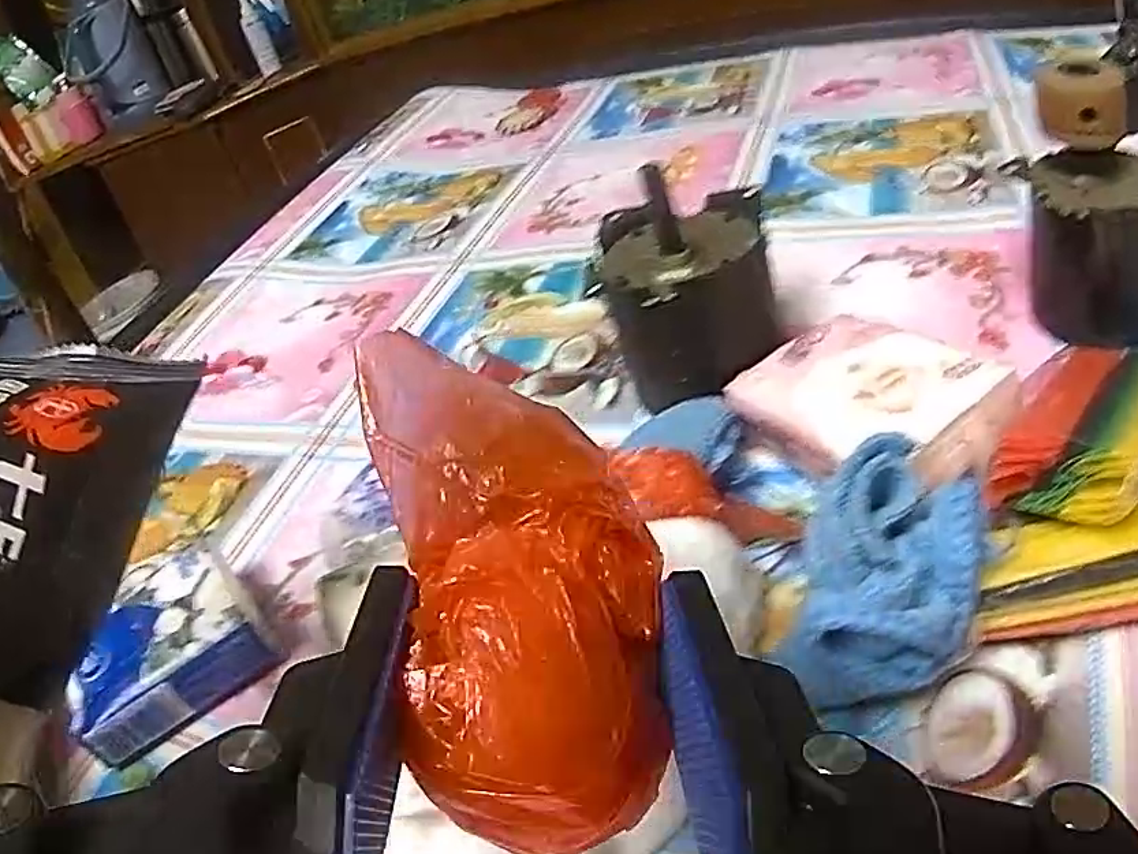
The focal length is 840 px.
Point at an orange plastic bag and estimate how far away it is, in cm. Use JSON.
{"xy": [532, 731], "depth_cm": 9.0}
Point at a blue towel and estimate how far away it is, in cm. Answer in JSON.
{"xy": [888, 552], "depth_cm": 16.4}
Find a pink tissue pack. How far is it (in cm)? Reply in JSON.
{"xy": [851, 380], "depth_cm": 23.5}
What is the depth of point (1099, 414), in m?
0.178
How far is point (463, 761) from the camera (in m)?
0.092
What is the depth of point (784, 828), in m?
0.070
